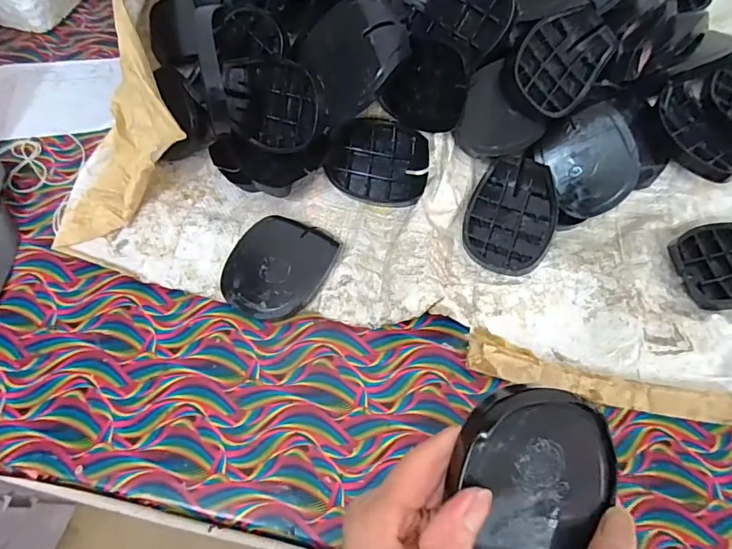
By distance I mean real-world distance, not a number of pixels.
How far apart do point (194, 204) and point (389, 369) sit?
0.890 feet

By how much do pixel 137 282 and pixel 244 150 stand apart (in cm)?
17.9

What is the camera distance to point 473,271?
462 millimetres

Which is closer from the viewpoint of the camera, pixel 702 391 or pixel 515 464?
pixel 515 464

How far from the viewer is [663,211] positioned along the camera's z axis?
50.2cm

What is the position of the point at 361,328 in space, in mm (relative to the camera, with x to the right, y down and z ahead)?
(-4, 52, 438)

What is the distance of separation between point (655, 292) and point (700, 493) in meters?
0.18

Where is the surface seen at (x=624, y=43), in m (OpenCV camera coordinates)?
(0.272, -0.243, 0.491)

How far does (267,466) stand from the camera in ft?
1.24

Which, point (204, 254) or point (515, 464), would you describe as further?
point (204, 254)

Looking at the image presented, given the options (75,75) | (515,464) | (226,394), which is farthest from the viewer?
(75,75)

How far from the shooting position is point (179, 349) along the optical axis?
1.392 feet

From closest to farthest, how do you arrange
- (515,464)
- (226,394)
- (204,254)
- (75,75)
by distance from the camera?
(515,464)
(226,394)
(204,254)
(75,75)

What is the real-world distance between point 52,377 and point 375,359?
290 millimetres

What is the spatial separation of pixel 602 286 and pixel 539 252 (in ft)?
0.22

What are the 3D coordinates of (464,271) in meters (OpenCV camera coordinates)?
(0.098, -0.003, 0.462)

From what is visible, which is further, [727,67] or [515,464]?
[727,67]

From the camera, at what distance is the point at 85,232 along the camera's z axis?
470mm

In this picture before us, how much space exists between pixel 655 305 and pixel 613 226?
0.10 m

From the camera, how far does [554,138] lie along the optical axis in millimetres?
476

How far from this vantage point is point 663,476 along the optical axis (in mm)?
388

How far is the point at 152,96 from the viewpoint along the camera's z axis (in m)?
0.47

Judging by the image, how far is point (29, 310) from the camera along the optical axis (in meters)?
0.44
